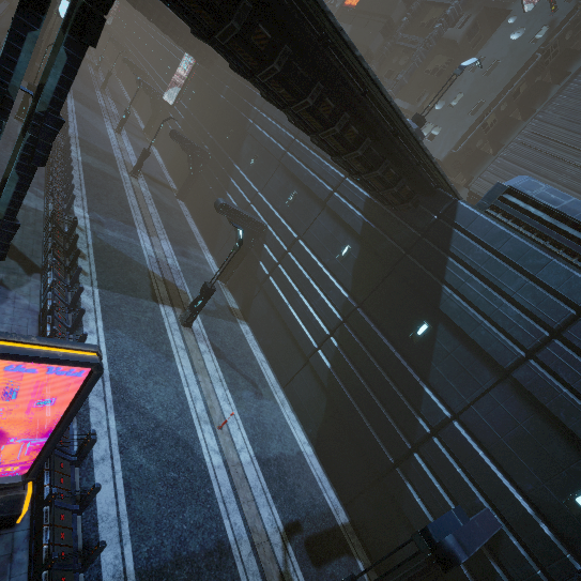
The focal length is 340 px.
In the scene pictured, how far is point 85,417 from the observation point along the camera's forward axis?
32.4 ft

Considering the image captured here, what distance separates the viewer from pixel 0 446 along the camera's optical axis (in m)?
8.03

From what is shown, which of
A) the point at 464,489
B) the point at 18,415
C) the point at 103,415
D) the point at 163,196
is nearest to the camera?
the point at 18,415

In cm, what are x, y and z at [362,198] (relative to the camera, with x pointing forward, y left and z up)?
(1723, -355, 454)

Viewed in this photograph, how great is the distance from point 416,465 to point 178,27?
128ft

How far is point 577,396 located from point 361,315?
25.6 ft

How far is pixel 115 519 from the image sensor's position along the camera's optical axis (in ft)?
27.3

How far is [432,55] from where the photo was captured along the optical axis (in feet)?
113

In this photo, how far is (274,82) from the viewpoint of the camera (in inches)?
373

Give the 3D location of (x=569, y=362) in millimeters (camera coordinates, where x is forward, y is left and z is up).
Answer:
(10182, -8296, -2151)

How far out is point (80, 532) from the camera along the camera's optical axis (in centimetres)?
767

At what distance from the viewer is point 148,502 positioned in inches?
360

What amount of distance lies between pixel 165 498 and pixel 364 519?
7.98 m

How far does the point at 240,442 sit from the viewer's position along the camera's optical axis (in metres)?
13.0

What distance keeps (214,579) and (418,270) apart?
12.4m

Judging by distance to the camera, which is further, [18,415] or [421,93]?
[421,93]

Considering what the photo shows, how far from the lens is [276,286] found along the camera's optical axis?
19.9 meters

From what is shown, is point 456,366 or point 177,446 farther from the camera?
point 456,366

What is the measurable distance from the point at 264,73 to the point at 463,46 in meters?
32.6

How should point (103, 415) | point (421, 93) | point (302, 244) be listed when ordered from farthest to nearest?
point (421, 93), point (302, 244), point (103, 415)

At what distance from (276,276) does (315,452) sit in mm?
9584

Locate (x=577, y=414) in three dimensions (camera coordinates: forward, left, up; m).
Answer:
(9.75, -8.20, -3.57)

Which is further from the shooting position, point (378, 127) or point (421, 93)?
point (421, 93)
